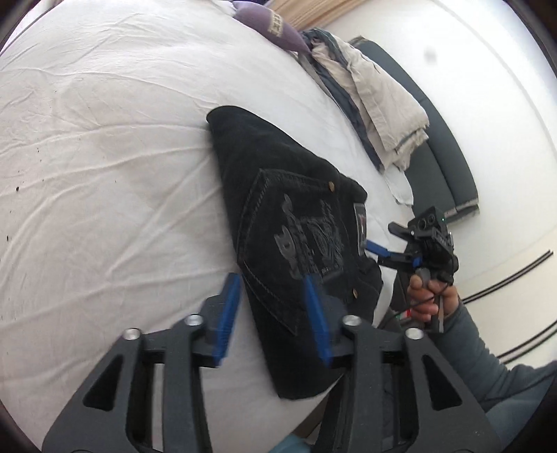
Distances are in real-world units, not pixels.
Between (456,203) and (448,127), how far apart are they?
2.234ft

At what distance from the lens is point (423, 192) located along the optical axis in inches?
59.29

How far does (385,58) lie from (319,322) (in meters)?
2.439

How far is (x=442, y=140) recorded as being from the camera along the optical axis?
1351 mm

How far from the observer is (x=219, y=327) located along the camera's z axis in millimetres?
74

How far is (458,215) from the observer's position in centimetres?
132.9

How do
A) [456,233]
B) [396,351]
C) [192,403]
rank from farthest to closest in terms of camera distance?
1. [456,233]
2. [396,351]
3. [192,403]

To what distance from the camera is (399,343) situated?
0.063 meters

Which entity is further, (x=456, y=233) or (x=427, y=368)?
(x=456, y=233)

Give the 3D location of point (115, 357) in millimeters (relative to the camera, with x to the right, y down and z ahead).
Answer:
(-52, 43, 48)

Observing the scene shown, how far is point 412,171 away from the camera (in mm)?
1548

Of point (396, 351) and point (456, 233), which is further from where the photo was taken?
point (456, 233)

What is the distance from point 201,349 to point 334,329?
4.9cm

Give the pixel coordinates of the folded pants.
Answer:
(296, 251)

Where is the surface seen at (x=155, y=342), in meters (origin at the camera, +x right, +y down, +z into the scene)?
(-0.043, 0.042, 0.062)

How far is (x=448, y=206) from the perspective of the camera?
4.540 ft

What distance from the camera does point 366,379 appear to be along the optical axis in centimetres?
4.5

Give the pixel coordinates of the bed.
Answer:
[104, 174]

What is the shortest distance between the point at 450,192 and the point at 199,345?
6.667ft
